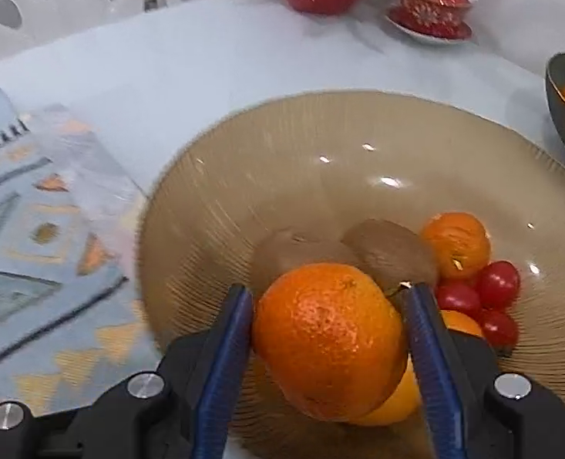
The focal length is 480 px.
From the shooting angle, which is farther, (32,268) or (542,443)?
(32,268)

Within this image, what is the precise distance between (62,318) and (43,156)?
146mm

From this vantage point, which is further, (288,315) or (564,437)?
(288,315)

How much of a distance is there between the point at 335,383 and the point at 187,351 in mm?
37

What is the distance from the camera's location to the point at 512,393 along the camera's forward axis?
0.241 feet

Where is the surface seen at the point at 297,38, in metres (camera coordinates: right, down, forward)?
(0.015, -0.233, 0.552)

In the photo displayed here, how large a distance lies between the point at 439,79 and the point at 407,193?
0.252 m

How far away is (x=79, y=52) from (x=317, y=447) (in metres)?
0.489

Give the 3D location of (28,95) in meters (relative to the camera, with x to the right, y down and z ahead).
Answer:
(-0.260, -0.127, 0.419)

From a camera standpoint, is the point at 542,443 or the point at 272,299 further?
the point at 272,299

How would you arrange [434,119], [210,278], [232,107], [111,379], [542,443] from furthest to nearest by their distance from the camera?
[232,107], [434,119], [210,278], [111,379], [542,443]

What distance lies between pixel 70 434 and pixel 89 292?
0.197 m

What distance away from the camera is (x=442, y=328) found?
98mm

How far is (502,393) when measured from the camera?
73 millimetres

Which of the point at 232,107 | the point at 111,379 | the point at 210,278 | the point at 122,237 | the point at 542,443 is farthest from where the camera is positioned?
the point at 232,107

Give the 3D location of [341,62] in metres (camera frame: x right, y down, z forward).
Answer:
(0.065, -0.190, 0.517)

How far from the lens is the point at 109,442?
0.220 feet

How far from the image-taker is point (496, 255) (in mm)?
296

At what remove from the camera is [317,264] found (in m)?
0.123

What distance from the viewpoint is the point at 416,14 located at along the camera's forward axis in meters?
0.543

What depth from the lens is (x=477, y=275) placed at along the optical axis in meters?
0.272

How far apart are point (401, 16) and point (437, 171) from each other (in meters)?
0.339

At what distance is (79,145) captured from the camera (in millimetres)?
343
